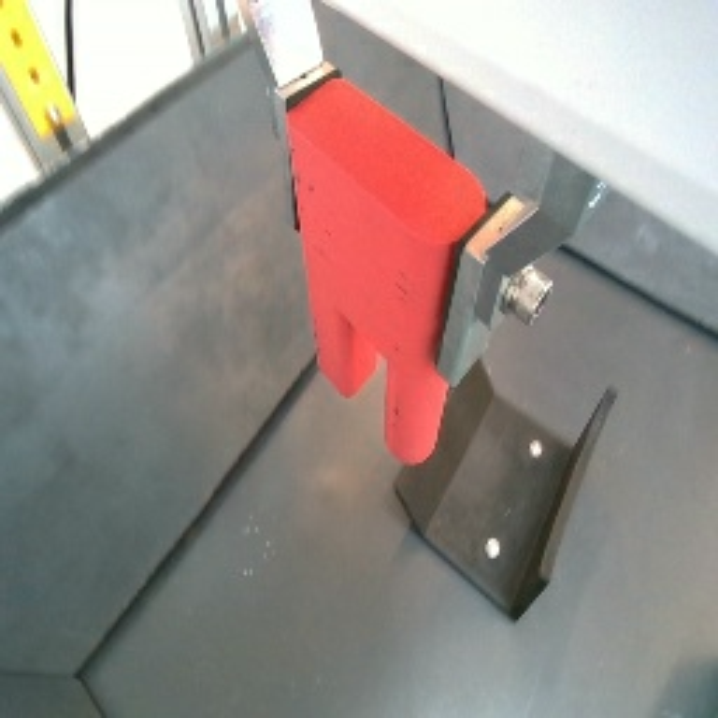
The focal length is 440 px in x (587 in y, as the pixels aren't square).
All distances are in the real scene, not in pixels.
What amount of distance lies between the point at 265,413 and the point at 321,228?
0.244 meters

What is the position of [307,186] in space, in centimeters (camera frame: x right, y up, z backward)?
(-1.4, 4.3, -14.4)

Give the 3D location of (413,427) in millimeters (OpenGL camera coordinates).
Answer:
(26, -20, -179)

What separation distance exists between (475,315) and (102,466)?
28.8 centimetres

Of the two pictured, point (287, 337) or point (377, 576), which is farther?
point (287, 337)

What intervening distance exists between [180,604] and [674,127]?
349 mm

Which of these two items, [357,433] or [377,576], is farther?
[357,433]

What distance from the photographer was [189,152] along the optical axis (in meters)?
0.356

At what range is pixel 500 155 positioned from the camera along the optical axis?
49.6cm

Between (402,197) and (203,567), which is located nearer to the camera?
(402,197)

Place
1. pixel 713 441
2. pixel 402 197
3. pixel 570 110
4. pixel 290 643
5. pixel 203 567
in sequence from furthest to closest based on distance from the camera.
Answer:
1. pixel 713 441
2. pixel 203 567
3. pixel 290 643
4. pixel 402 197
5. pixel 570 110

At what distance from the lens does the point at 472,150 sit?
514 millimetres

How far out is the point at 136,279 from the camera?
1.077 feet

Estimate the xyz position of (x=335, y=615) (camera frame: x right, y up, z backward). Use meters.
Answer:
(-0.011, -0.137, -0.314)

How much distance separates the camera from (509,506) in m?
0.338

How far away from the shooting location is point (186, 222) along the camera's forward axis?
351 mm

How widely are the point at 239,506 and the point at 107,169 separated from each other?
217 millimetres

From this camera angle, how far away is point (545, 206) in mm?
96

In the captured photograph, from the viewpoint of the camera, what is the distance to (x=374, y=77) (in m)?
0.471

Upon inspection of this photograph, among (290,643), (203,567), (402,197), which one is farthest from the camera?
(203,567)

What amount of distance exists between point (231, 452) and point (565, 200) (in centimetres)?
31.2

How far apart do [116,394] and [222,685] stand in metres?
0.171

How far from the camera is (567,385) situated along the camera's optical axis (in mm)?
394
